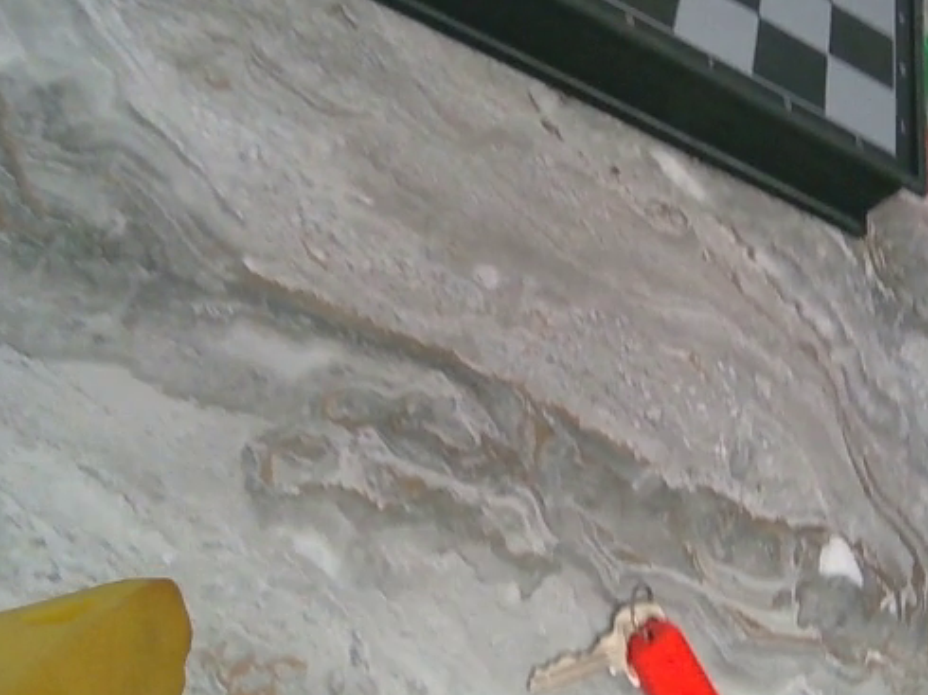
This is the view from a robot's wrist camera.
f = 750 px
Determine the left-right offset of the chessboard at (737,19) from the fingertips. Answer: Right: 8.2 centimeters.
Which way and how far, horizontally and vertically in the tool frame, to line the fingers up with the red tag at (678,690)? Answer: Right: 4.1 centimeters; down: 13.8 centimeters.
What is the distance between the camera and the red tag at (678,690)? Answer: 24.5 centimeters.
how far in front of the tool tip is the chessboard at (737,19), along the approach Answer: 29.7 centimeters.
